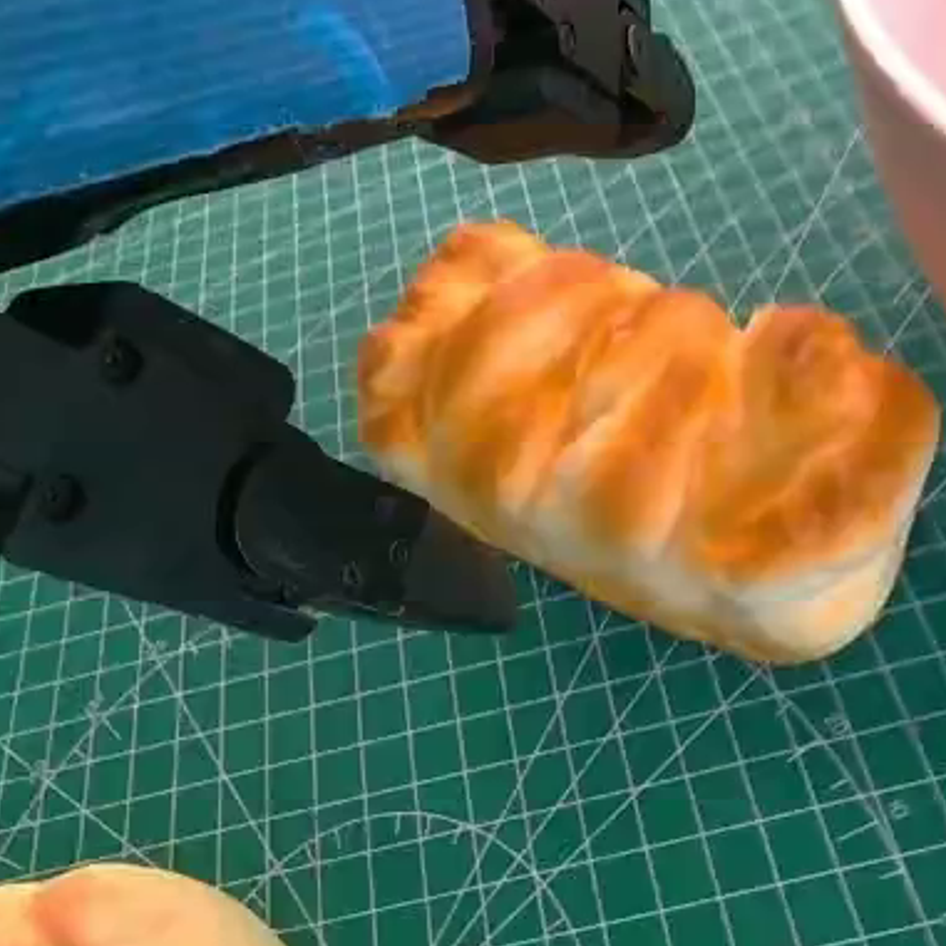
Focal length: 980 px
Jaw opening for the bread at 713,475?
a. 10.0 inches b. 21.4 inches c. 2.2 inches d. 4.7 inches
c. 2.2 inches
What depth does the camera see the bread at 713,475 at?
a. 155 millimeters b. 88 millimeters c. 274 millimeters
a. 155 millimeters
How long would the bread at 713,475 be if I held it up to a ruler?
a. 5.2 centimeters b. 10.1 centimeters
b. 10.1 centimeters
